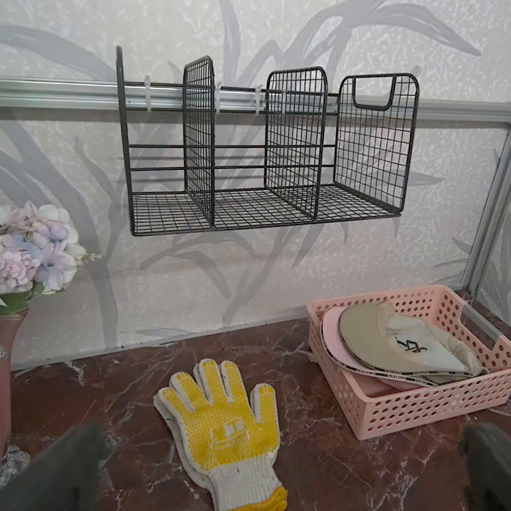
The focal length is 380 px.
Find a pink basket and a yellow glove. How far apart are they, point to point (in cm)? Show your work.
Pink basket: pixel (381, 409), depth ≈ 50.0 cm
Yellow glove: pixel (228, 430), depth ≈ 50.4 cm
Difference in the image plane ≈ 20.5 cm
Depth difference = 50.4 - 50.0 = 0.4 cm
Distance = sqrt(difference in the image plane^2 + depth difference^2) = sqrt(20.5^2 + 0.4^2) = 20.5 cm
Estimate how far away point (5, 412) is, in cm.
39.5
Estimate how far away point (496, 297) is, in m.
0.893
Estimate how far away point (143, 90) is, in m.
0.493
